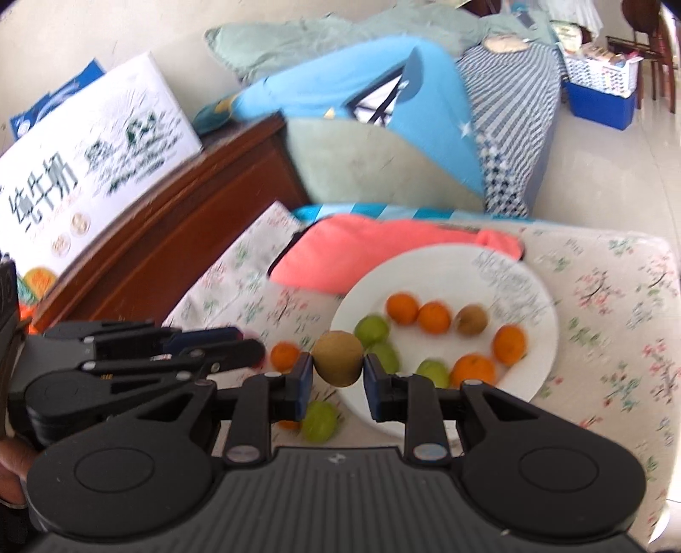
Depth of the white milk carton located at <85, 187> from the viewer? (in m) Around 0.324 meters.
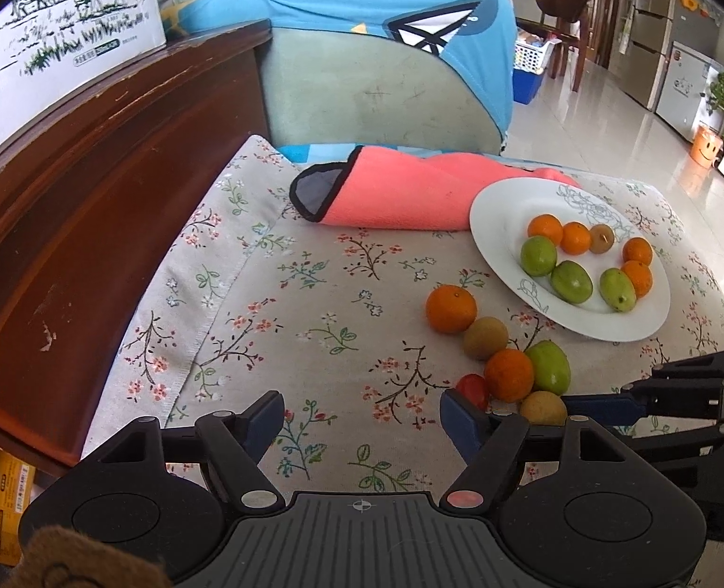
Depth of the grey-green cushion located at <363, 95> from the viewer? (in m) Around 0.394 meters.
